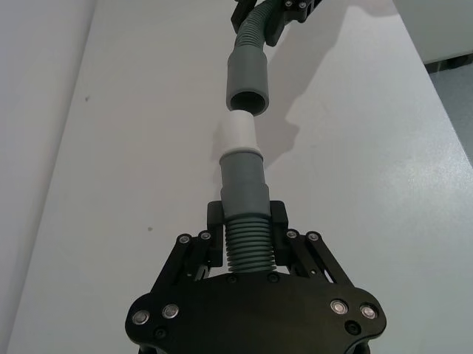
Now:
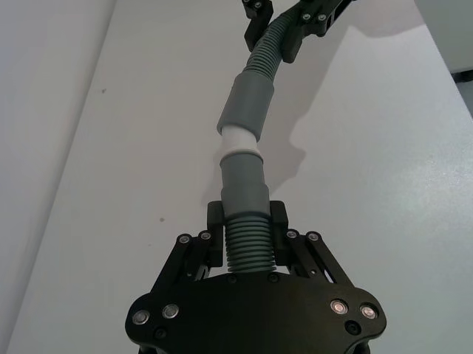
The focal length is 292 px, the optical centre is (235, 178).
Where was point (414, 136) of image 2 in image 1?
[394, 136]
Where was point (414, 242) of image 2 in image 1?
[397, 243]
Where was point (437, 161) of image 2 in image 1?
[417, 160]
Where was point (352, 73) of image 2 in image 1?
[332, 75]
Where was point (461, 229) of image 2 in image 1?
[441, 228]
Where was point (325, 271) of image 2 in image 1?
on the gripper
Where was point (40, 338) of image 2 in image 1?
out of view
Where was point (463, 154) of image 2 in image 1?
[442, 153]
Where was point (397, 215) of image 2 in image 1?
[379, 218]
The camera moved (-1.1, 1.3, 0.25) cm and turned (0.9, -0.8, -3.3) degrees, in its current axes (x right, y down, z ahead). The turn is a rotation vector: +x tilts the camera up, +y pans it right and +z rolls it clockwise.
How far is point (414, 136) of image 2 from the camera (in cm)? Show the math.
In image 1: (394, 136)
Lens distortion: small
Without the rotation = (394, 136) rotated by (-0.9, 0.8, 3.3) degrees = (401, 150)
Shift in y = 150 - 136 = 14 px
Pixels from centre = 150 - 178 = -28 px
Depth = (focal length · move down - pixels from centre · move ahead) / shift = (292 · 1.3 - (-28) · 0.25) / 14 = (379.6 - (-7)) / 14 = 386.6 / 14 = 27.6 cm
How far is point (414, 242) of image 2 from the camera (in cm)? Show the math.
In image 1: (397, 243)
Lens distortion: small
Without the rotation = (397, 243) rotated by (-0.9, 0.8, 3.3) degrees = (399, 258)
Shift in y = 258 - 242 = 16 px
Pixels from centre = 258 - 178 = 80 px
Depth = (focal length · move down - pixels from centre · move ahead) / shift = (292 · 1.3 - 80 · 0.25) / 16 = (379.6 - 20) / 16 = 359.6 / 16 = 22.5 cm
